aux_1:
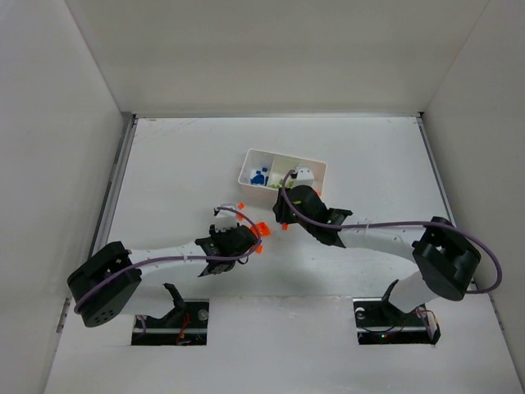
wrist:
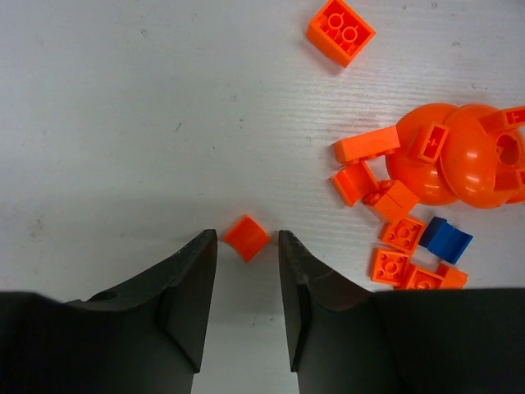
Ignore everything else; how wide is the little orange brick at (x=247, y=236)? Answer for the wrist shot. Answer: ~0.017 metres
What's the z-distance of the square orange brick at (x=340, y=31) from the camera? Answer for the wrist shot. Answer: ~0.137 metres
